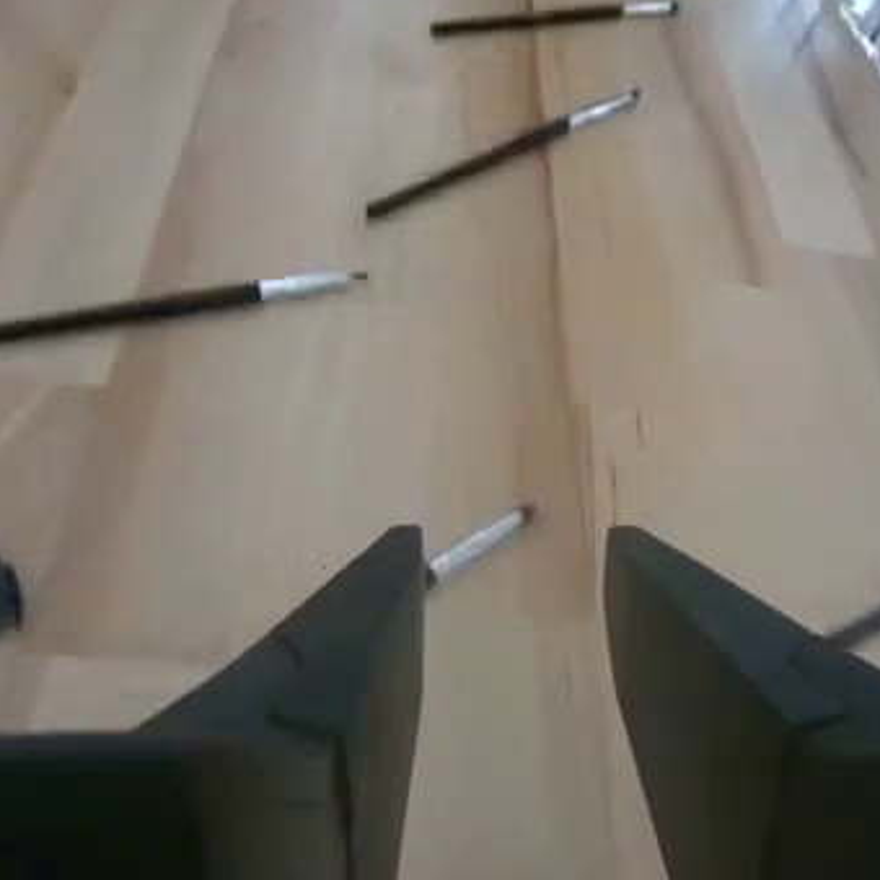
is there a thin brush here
yes
